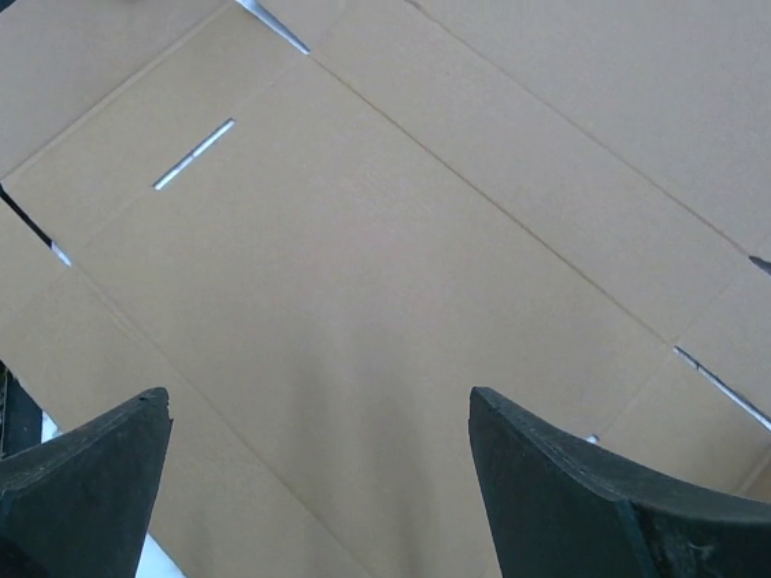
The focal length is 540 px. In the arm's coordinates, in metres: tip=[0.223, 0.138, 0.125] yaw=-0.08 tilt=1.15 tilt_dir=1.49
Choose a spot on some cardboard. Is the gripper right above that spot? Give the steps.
Cardboard: at (401, 236)
Where the gripper would land: (328, 438)
Error right in the image ≈ 0.040 m
Error up in the image ≈ 0.105 m
Image right, in the arm's axes = (cos(yaw), sin(yaw)) = (cos(-0.08), sin(-0.08)) = (0.997, -0.080)
Image up, in the arm's axes = (-sin(yaw), cos(yaw)) = (0.080, 0.997)
Move = error right * image right + error up * image up = 0.040 * (0.997, -0.080) + 0.105 * (0.080, 0.997) = (0.048, 0.101) m
Target = tip + move = (0.223, 0.138) + (0.048, 0.101) = (0.271, 0.239) m
Distance to move = sqrt(0.048^2 + 0.101^2) = 0.112 m
Lined up (within 0.02 m)? 0.112 >= 0.02, so no
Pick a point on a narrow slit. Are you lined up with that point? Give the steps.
Narrow slit: at (221, 130)
Where the gripper would land: (328, 438)
Error right in the image ≈ -0.061 m
Error up in the image ≈ 0.174 m
Image right, in the arm's axes = (cos(yaw), sin(yaw)) = (cos(-0.08), sin(-0.08)) = (0.997, -0.080)
Image up, in the arm's axes = (-sin(yaw), cos(yaw)) = (0.080, 0.997)
Move = error right * image right + error up * image up = -0.061 * (0.997, -0.080) + 0.174 * (0.080, 0.997) = (-0.047, 0.178) m
Target = tip + move = (0.223, 0.138) + (-0.047, 0.178) = (0.176, 0.316) m
Distance to move = sqrt((-0.047)^2 + 0.178^2) = 0.184 m
Lined up (within 0.02 m)? 0.184 >= 0.02, so no
